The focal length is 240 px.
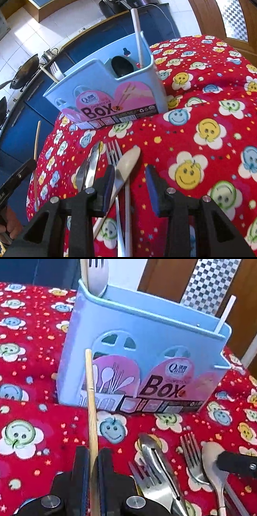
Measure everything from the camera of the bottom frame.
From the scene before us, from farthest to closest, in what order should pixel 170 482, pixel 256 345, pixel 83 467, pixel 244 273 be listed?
pixel 256 345 → pixel 244 273 → pixel 170 482 → pixel 83 467

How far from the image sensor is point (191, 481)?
0.707 ft

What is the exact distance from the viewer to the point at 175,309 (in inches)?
10.42

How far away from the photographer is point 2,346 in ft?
0.864

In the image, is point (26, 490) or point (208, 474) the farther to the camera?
point (208, 474)

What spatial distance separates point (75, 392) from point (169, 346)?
0.323ft

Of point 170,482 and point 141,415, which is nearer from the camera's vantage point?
point 170,482

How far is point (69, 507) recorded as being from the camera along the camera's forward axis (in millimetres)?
76

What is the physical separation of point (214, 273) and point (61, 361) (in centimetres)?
147.7

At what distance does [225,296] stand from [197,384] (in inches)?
56.32

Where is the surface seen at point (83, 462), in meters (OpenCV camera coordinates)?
(-0.020, 0.034, 0.105)

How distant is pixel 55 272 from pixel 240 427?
108.5 centimetres

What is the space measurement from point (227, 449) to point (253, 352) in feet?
4.836

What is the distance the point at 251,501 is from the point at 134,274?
159.3 centimetres

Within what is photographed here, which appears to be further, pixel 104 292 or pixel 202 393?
pixel 202 393

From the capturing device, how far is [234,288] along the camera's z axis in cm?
138.6

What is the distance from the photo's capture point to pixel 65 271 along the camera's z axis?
1.139 meters

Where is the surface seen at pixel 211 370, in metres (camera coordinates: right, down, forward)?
(0.094, -0.019, 0.261)

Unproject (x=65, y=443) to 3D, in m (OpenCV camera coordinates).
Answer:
(-0.054, 0.048, 0.200)

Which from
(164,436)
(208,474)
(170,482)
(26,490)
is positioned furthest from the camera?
(164,436)

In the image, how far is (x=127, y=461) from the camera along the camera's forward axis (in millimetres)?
210

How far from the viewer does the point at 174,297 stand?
5.026 ft

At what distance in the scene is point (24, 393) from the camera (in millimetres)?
242
